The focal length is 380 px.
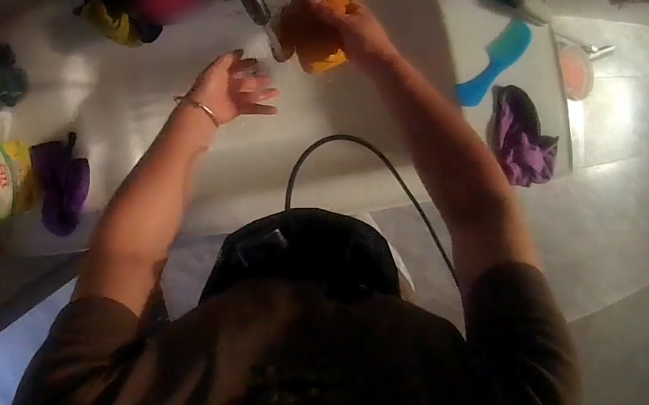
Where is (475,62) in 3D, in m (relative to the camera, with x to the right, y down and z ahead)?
(0.273, -0.232, 0.585)

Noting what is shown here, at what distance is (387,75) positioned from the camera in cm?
42.5

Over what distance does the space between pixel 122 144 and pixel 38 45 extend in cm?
26.6

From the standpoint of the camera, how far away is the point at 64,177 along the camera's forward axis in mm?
550

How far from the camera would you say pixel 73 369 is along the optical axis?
191mm

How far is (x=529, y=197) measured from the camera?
67.95 inches

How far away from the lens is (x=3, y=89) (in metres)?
0.468

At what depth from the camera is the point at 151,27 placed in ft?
1.605

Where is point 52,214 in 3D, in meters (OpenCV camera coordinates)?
(-0.475, 0.023, 0.539)

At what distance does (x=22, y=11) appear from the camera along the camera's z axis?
464 mm

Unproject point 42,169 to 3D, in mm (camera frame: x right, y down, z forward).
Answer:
(-502, -62, 538)

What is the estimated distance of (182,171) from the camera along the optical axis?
1.388 ft

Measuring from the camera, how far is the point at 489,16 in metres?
0.571
